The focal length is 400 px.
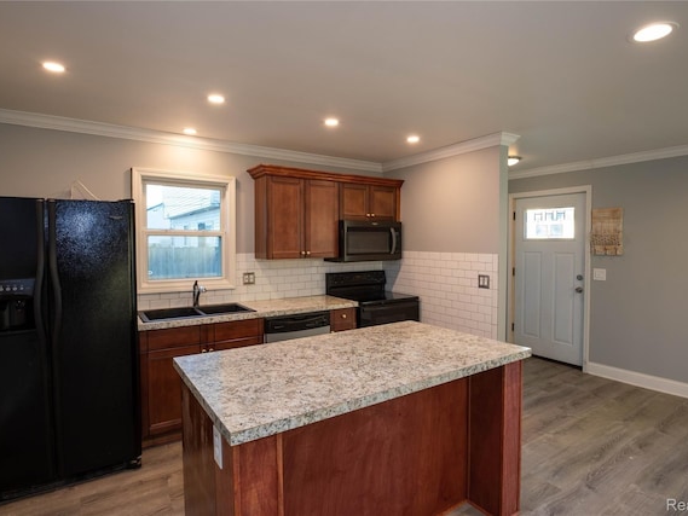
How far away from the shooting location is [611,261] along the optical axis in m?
4.21

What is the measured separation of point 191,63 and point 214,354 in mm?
1491

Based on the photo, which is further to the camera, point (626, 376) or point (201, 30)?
point (626, 376)

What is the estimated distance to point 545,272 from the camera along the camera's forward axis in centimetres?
486

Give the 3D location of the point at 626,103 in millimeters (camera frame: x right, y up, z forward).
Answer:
(1848, 1010, 2570)

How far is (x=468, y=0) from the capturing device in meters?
1.52

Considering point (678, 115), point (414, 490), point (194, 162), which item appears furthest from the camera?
point (194, 162)

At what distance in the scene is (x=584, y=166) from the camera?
4381 millimetres

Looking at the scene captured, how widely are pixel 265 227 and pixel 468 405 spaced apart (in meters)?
2.38

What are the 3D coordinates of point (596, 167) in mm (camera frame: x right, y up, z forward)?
(2750, 986, 4289)

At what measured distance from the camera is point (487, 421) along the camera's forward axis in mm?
2044

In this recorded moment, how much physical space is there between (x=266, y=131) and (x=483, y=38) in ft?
6.51

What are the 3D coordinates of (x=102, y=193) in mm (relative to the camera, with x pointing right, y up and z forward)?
(-1911, 507, 3223)

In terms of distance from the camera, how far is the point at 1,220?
7.51ft

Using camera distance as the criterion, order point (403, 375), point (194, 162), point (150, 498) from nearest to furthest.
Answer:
point (403, 375)
point (150, 498)
point (194, 162)

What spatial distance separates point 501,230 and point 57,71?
321cm

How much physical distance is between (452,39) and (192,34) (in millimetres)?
1168

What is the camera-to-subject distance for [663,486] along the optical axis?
7.76ft

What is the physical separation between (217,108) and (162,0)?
1.23 meters

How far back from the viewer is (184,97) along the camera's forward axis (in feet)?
8.43

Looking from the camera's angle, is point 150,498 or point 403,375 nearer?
point 403,375

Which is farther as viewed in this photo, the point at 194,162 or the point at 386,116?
the point at 194,162

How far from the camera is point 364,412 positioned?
5.87ft
